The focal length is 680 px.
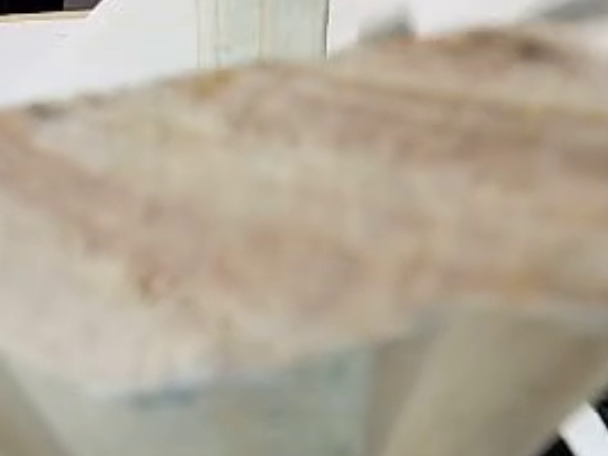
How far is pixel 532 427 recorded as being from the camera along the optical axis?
0.06 m

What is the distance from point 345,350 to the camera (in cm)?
4.7

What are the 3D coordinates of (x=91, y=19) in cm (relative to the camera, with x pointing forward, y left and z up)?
(58.3, 17.6, 17.0)

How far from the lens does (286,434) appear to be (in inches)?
1.98

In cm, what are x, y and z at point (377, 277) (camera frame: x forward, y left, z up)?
(5.0, -0.5, -0.4)

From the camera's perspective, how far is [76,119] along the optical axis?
6.4 centimetres

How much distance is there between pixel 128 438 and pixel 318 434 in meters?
0.01

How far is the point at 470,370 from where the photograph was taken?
0.05 metres

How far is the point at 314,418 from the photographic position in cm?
5.0

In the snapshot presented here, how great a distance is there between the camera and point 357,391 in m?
0.05

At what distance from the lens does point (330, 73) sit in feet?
0.22

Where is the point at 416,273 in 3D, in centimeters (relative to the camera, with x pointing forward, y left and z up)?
(5.1, -0.8, -0.3)

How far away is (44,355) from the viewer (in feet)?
0.15
